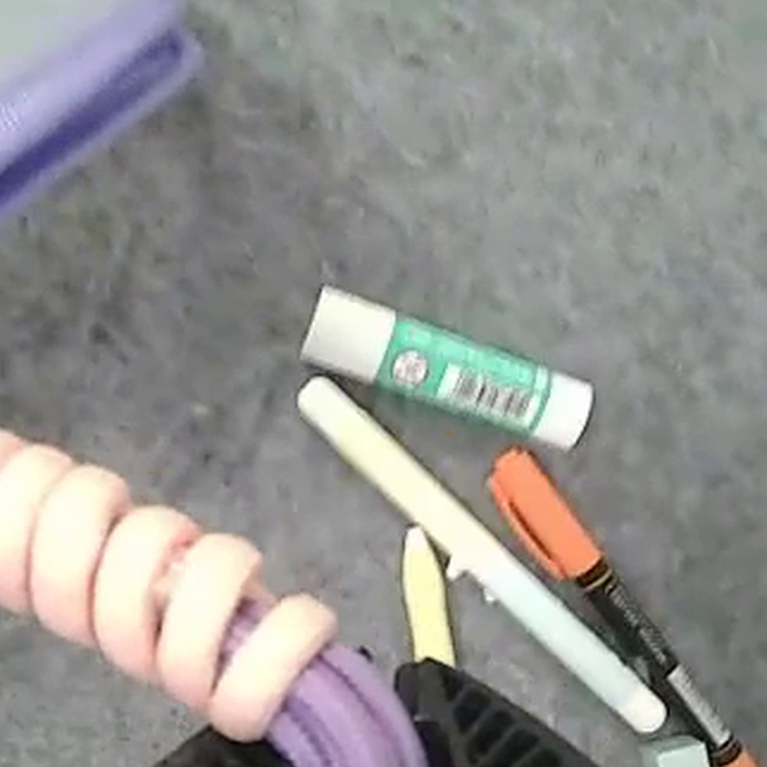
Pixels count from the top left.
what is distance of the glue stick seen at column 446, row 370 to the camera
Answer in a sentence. The distance between the lens and the glue stick seen at column 446, row 370 is 11.7 inches.
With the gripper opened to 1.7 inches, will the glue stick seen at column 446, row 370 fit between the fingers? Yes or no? yes
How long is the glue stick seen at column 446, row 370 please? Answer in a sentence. Along its longest axis, the glue stick seen at column 446, row 370 measures 3.3 inches.
